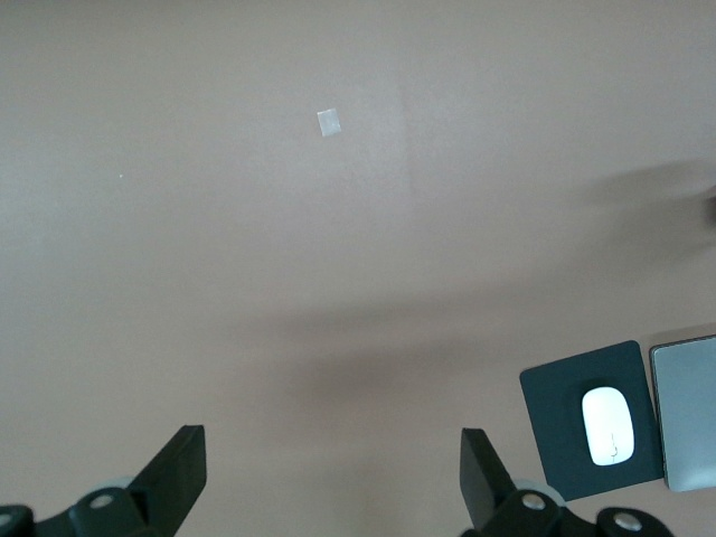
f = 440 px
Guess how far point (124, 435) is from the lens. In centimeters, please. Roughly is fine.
62 centimeters
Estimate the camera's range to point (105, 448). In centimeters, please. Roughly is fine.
62 centimeters
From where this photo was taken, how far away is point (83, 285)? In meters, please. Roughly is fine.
0.58 meters
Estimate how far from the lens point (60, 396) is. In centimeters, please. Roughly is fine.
61 centimeters
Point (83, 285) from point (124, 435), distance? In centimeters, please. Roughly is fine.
22 centimeters
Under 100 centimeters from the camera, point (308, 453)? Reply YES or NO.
YES
